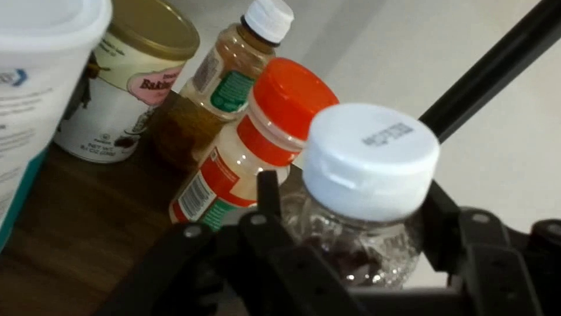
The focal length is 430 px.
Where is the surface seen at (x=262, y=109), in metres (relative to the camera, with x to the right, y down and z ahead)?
(-0.010, -0.026, 0.232)

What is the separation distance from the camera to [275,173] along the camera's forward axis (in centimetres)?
15.8

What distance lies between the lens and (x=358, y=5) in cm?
46.3

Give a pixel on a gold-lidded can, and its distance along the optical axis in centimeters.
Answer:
(125,75), 24.5 centimeters

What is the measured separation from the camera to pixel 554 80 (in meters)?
0.489

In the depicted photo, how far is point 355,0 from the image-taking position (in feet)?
1.511

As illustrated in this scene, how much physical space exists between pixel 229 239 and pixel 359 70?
16.27 inches

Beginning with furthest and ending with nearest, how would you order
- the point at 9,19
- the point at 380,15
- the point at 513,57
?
the point at 380,15 → the point at 513,57 → the point at 9,19

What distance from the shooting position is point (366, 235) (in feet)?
0.446

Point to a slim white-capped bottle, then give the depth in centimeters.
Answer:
(230, 75), 28.6 centimeters

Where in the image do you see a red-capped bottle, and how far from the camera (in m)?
[241,163], 0.250 m

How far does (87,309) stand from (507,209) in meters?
0.548

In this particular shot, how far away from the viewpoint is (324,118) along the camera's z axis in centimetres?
13.8

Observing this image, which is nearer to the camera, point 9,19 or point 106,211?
point 9,19

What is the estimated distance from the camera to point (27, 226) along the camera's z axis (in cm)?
23.0

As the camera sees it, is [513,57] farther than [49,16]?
Yes

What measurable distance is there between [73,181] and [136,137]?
5.0cm

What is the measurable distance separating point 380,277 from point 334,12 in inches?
15.08

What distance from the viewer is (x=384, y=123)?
0.461 ft

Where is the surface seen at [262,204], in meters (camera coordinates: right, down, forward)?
(-0.006, 0.015, 0.139)
